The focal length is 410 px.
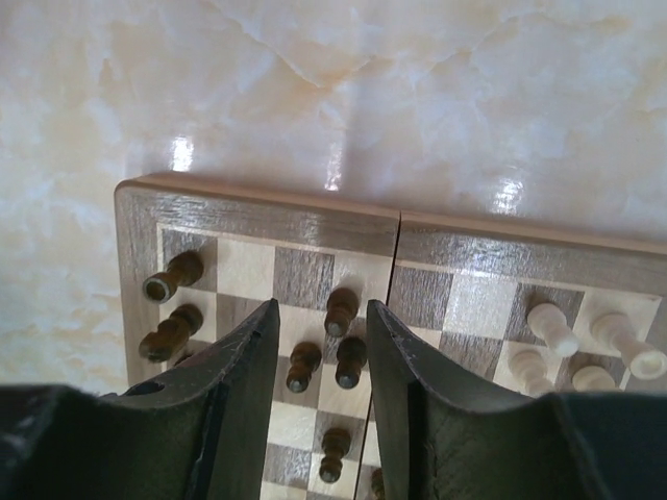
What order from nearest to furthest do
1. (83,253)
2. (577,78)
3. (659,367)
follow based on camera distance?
(659,367)
(577,78)
(83,253)

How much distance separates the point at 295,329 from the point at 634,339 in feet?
0.503

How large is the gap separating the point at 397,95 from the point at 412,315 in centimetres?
10.7

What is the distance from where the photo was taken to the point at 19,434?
3.1 cm

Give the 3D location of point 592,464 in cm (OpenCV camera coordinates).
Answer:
(2.0, 1.6, 3.1)

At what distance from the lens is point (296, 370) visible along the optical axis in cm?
19.6

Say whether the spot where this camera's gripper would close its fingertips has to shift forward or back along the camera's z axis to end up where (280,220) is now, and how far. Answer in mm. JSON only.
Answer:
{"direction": "forward", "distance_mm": 47}

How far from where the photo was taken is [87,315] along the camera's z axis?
26.2 centimetres

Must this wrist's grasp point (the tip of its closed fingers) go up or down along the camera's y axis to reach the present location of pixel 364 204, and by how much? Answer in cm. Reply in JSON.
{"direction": "up", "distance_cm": 4.5}

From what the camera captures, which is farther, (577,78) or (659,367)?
(577,78)

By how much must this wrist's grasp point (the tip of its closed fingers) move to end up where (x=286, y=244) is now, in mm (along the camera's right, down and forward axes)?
(-19, -25, 51)

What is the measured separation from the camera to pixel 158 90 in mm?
211

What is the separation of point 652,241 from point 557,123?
0.251ft

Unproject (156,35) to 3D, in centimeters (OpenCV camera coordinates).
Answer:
(-8.8, -10.9, 20.2)

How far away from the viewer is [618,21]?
17.3cm

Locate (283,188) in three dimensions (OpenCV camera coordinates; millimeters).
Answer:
(-26, -35, 217)

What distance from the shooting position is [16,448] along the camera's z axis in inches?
1.21

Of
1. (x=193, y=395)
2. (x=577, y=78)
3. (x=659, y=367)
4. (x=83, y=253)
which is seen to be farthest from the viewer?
(x=83, y=253)

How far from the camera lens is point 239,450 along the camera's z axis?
81 millimetres

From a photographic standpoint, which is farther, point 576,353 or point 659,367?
point 576,353

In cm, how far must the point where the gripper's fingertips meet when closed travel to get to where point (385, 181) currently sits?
8.8

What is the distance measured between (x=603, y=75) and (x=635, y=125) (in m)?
0.027

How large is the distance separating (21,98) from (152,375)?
6.74 inches

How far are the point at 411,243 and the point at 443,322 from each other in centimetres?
4.4

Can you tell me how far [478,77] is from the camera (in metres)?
0.188

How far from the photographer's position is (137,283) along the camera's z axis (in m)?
0.220

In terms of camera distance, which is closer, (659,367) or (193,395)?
(193,395)
